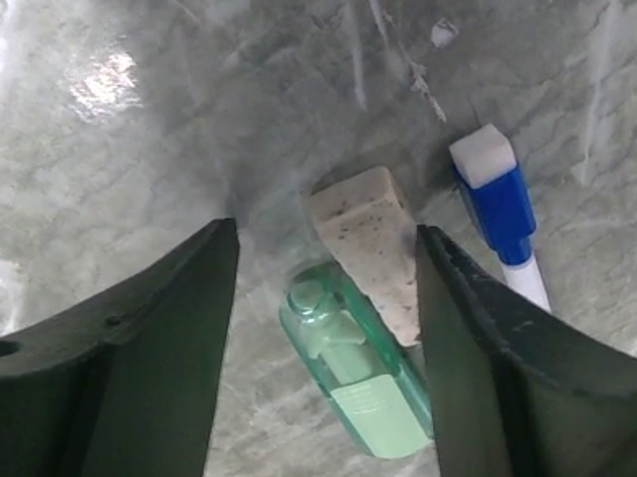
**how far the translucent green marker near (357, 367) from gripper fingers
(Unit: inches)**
2.0 in

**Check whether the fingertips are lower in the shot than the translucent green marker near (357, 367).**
no

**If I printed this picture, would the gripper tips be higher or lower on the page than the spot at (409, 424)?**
higher

